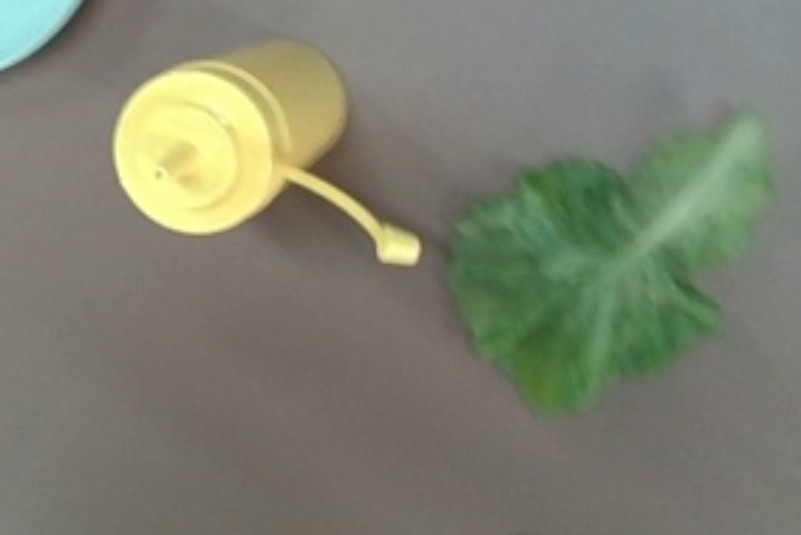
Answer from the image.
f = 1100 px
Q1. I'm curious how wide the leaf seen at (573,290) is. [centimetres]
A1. 10.2 cm

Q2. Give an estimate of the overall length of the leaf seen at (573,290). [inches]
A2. 6.2 in

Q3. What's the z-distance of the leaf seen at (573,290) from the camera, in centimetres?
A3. 52.0 cm

